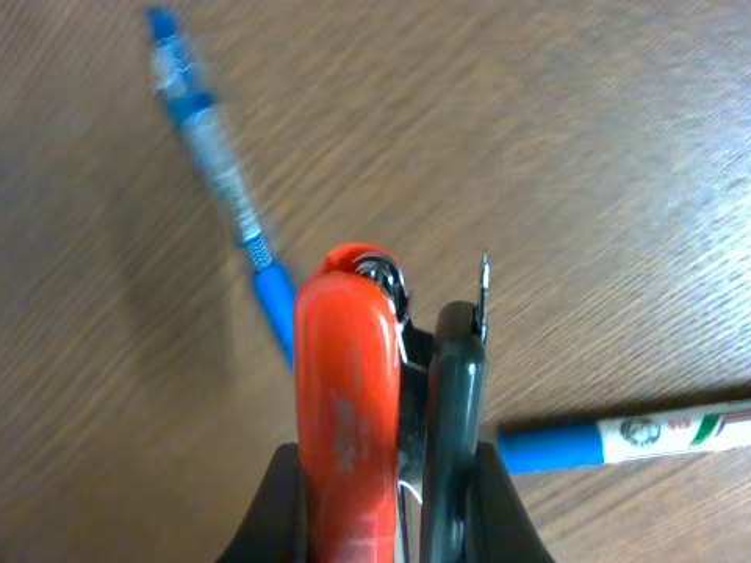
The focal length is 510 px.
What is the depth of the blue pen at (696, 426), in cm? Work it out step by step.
Real size ≈ 1.5 cm
Edge pixels: (694, 408), (700, 451)
Size in the image = √((700 - 694)² + (451 - 408)²) = 43 px
Depth = focal length × real size / size in the image = 510 × 1.5 / 43 = 17.8 cm
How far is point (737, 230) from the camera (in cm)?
16.5
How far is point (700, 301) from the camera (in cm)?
17.5
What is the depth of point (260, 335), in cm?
20.0
